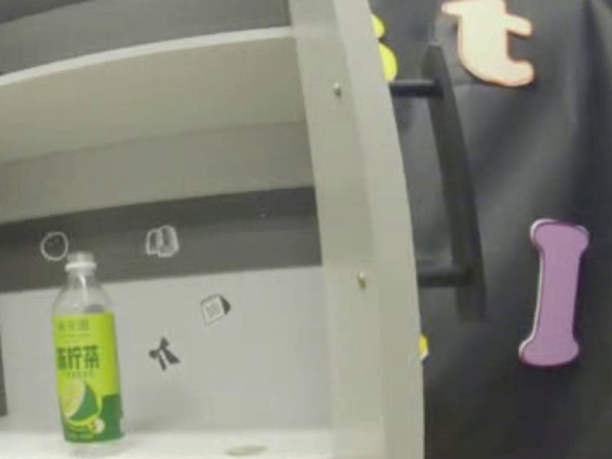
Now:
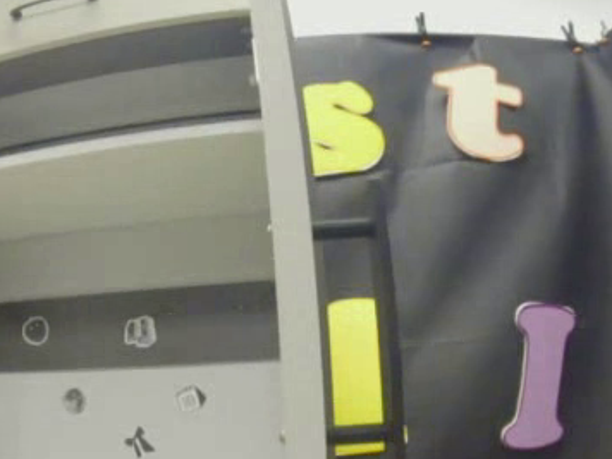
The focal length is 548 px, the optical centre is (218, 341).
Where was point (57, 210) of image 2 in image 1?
[76, 125]
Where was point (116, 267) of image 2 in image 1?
[135, 181]
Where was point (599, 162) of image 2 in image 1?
[608, 91]
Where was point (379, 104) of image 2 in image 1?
[389, 29]
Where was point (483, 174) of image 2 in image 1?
[495, 97]
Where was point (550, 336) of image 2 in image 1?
[565, 254]
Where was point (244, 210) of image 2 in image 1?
[267, 120]
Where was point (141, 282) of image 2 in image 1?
[161, 193]
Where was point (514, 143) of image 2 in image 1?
[525, 69]
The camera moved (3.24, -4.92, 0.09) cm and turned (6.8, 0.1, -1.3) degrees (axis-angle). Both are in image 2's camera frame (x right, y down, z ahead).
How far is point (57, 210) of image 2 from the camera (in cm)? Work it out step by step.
Same point in image 1: (76, 125)
Lens distortion: too large to triangulate
Estimated depth: about 69.5 cm
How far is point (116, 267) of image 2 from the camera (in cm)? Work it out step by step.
Same point in image 1: (135, 181)
Lens distortion: too large to triangulate
Estimated depth: about 76.8 cm
